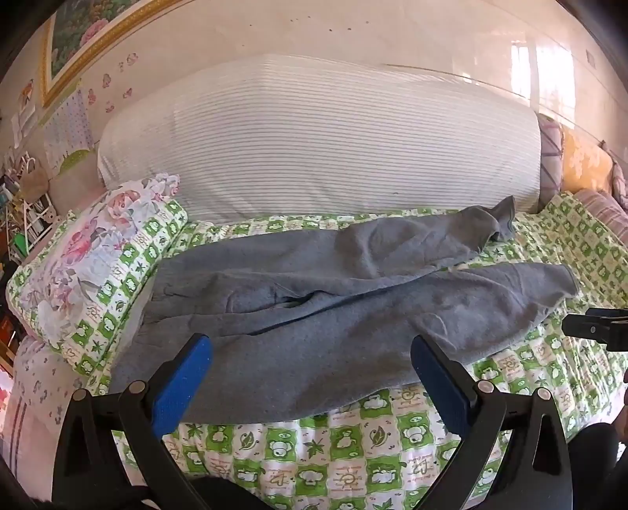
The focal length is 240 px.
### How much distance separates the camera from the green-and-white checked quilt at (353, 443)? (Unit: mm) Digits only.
201

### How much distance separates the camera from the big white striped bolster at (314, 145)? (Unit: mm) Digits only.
496

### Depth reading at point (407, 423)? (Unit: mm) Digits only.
201

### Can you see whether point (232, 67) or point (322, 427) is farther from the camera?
point (232, 67)

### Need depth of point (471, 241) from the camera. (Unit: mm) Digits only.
399

